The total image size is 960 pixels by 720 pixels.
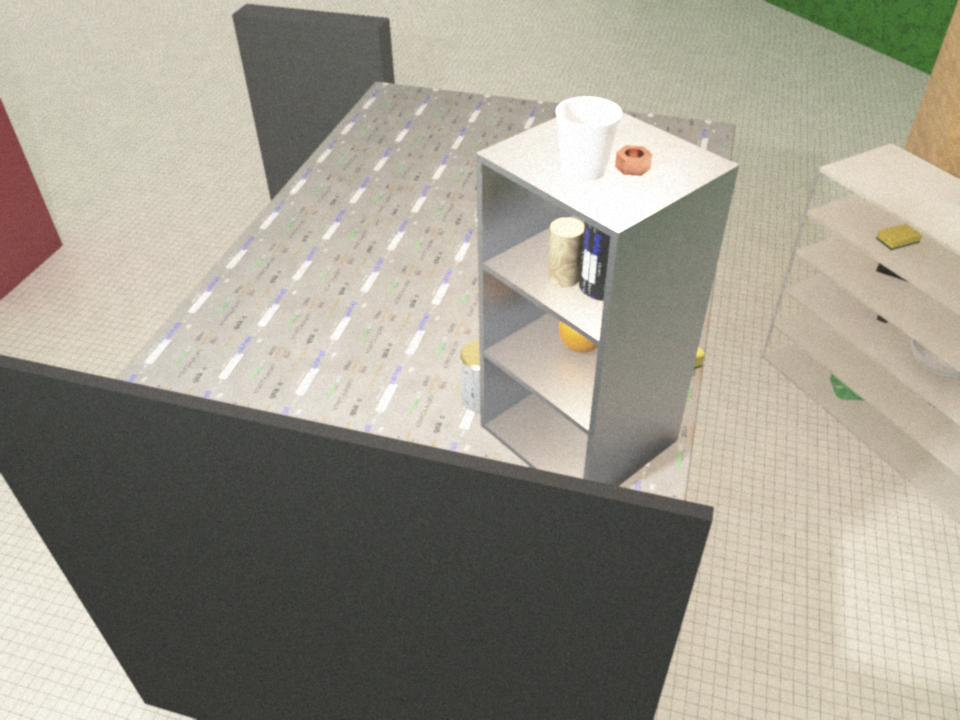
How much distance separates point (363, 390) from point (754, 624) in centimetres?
112.5

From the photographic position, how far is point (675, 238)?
3.351ft

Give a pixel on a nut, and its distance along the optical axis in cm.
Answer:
(633, 160), 100.5 cm

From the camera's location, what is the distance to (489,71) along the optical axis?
165.79 inches

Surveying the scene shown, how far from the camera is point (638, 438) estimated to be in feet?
4.154

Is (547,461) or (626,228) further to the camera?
(547,461)

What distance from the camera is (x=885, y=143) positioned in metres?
3.623

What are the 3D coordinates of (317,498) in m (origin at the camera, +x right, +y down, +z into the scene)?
(-0.212, 0.181, 1.086)

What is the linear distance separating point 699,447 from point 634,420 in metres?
1.208

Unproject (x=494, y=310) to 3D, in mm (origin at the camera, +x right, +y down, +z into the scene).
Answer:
(22, -74, 1248)

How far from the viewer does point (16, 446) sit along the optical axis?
122.0 centimetres

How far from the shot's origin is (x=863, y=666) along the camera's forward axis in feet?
6.135

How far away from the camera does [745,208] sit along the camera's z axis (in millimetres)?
3256

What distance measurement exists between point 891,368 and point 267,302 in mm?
1599

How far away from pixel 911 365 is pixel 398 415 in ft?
4.886

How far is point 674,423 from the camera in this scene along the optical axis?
1.333m

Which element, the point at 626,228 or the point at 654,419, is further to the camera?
the point at 654,419

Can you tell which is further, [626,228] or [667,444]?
[667,444]
